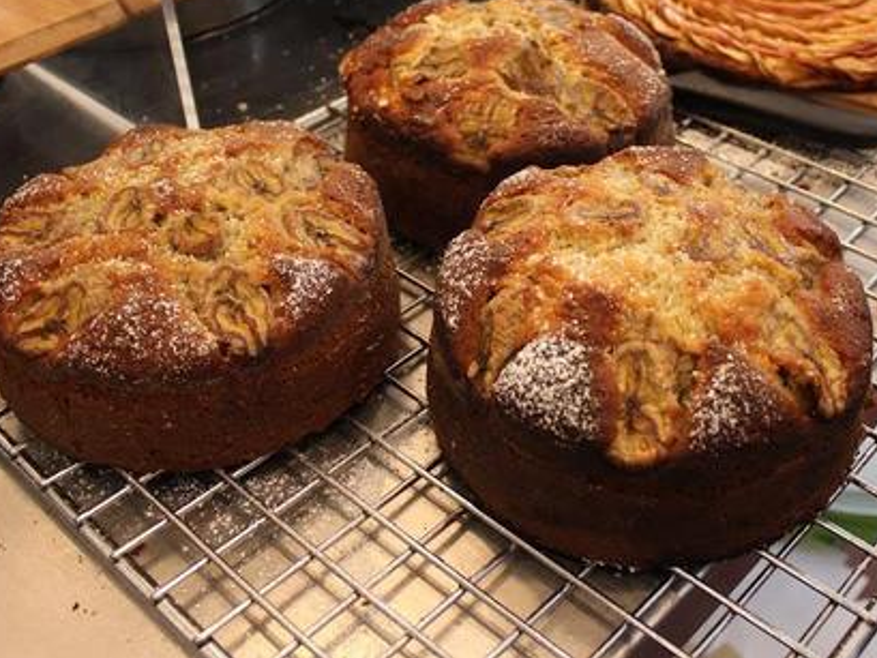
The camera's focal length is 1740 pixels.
* **depth of the round banana cake near (646, 359):** 688 millimetres
* **distance from the round banana cake near (646, 359) to the spot at pixel (788, 374):** 56 millimetres
* **the spot at pixel (689, 337) depth from viewpoint:** 693 millimetres
* **distance camera to the spot at pixel (788, 374):** 689 millimetres
* **est. distance the spot at pixel (689, 337) to the spot at pixel (108, 459):** 252 millimetres
* **distance camera to the spot at pixel (550, 256):** 729 millimetres
